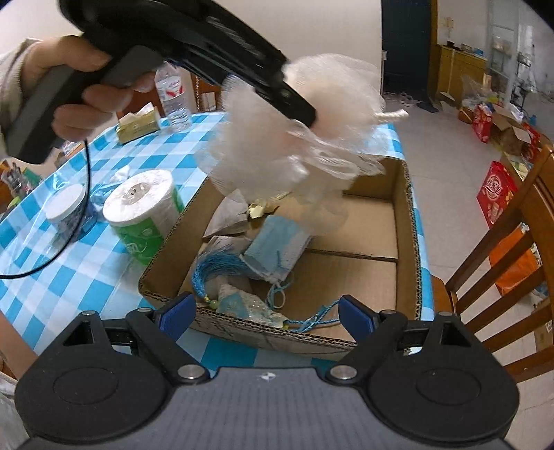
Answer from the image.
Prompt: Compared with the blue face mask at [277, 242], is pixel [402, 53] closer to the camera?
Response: No.

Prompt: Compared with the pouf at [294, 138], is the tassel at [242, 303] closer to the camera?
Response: No.

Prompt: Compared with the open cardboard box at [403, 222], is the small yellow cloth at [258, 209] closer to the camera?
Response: No.

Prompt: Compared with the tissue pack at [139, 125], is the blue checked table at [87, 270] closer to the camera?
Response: Yes.

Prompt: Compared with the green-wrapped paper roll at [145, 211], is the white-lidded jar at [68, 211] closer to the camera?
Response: No.

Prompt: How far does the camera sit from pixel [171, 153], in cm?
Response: About 56.3 centimetres.

